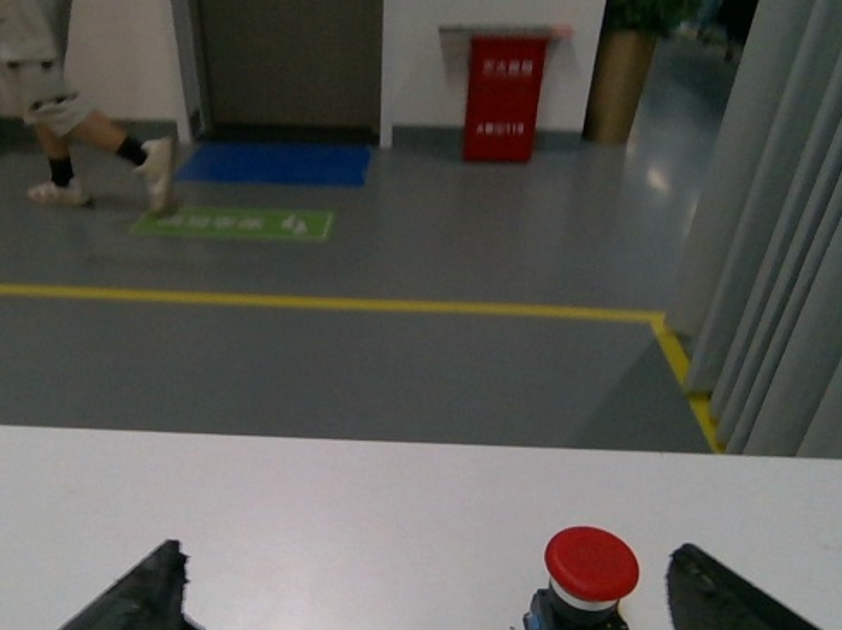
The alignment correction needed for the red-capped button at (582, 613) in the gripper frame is 8.3 cm right and 14.3 cm down.
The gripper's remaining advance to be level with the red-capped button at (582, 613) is 12.5 cm.
